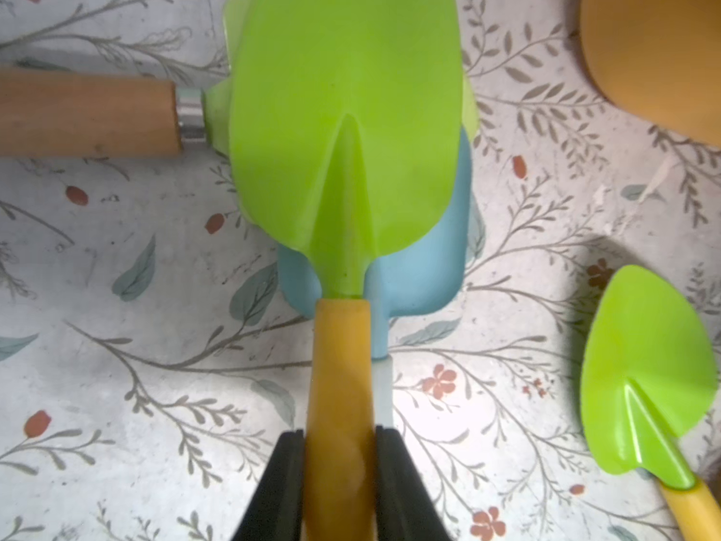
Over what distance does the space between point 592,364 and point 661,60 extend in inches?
4.25

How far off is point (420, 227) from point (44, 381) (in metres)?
0.149

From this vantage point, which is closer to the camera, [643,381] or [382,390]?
[382,390]

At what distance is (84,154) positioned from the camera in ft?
0.305

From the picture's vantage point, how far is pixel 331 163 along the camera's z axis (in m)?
0.088

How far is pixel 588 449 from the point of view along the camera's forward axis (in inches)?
6.59

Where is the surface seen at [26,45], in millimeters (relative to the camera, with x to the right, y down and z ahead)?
(-116, -73, 101)

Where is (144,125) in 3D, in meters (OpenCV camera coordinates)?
(-0.067, -0.042, 0.094)

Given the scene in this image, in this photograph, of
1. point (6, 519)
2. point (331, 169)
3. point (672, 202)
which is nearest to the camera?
point (331, 169)

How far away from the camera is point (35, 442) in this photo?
0.116 m

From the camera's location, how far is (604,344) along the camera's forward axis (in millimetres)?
150

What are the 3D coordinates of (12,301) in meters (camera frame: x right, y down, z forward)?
(-0.129, 0.011, 0.109)

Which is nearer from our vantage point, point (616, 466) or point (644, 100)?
point (644, 100)

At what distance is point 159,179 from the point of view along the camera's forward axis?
114mm

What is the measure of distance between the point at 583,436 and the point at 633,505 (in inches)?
1.86

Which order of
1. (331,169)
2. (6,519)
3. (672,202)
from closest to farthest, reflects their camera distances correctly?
(331,169), (6,519), (672,202)

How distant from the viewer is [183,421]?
12.7cm

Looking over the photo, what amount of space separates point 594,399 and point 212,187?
18.4 centimetres

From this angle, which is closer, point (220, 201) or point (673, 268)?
point (220, 201)

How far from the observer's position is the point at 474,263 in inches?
5.67

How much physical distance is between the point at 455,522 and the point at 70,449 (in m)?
0.168

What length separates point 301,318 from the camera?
0.131m

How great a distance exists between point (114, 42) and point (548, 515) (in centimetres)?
26.4
